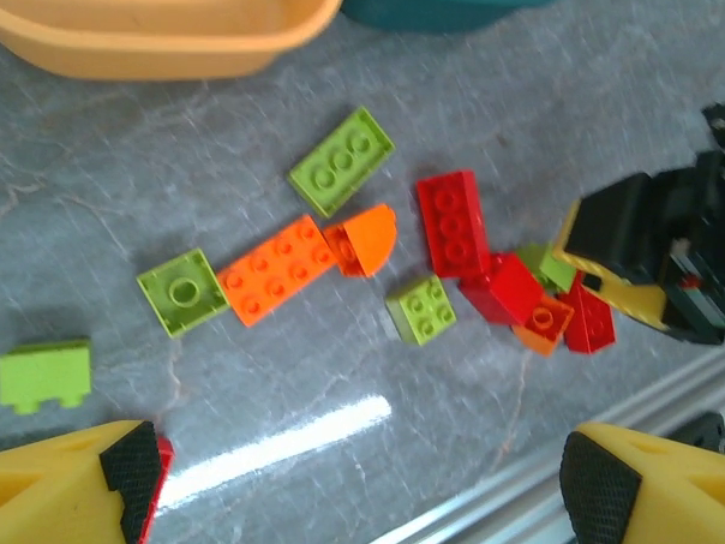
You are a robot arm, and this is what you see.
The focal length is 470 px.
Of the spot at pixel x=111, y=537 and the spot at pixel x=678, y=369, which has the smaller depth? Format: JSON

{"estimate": "spot at pixel x=111, y=537"}

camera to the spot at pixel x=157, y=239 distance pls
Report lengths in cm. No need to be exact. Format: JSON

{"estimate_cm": 24}

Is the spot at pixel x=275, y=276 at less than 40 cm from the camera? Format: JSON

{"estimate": true}

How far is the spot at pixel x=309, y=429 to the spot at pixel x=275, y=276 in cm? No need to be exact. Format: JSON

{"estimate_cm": 9}

